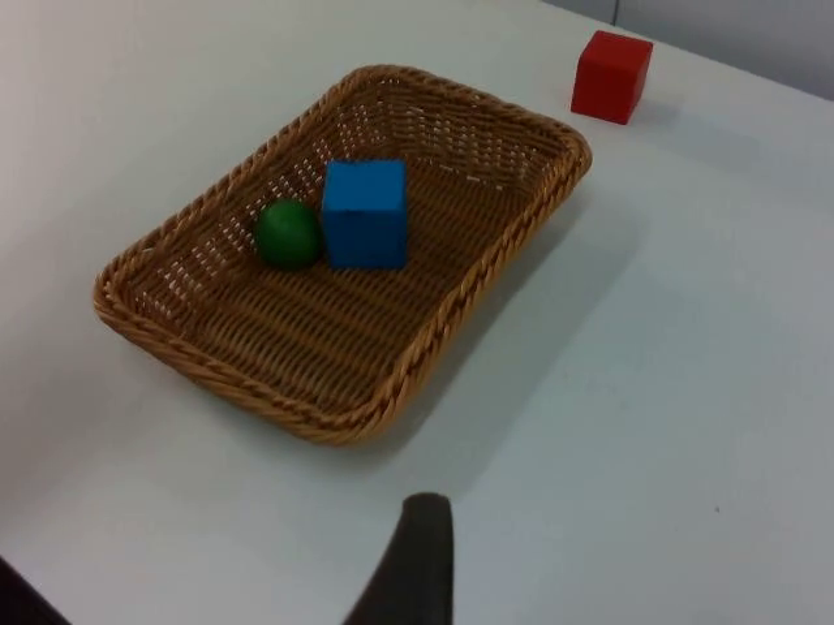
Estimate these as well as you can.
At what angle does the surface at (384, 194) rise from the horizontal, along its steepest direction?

around 1 degree

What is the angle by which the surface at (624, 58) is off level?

around 2 degrees

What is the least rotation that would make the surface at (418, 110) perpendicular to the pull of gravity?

around 74 degrees

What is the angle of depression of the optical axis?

around 48 degrees

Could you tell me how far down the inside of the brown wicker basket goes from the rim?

around 52 mm

